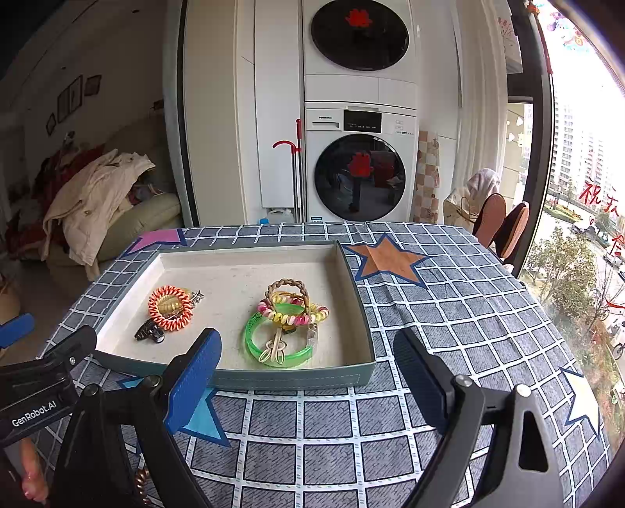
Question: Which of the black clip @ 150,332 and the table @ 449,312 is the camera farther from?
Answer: Comparing how far the black clip @ 150,332 and the table @ 449,312 are from the camera, the farther is the table.

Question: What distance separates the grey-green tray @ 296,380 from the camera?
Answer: Measured from the camera, the grey-green tray @ 296,380 is 17.4 cm away.

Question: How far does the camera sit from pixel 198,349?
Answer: The z-distance from the camera to pixel 198,349 is 8.7 cm.

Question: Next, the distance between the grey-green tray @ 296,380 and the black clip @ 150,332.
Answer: The distance separating the grey-green tray @ 296,380 and the black clip @ 150,332 is roughly 17.1 cm.

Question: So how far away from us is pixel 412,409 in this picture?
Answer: In this image, the depth of pixel 412,409 is roughly 16.2 cm.

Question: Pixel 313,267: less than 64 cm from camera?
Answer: Yes.

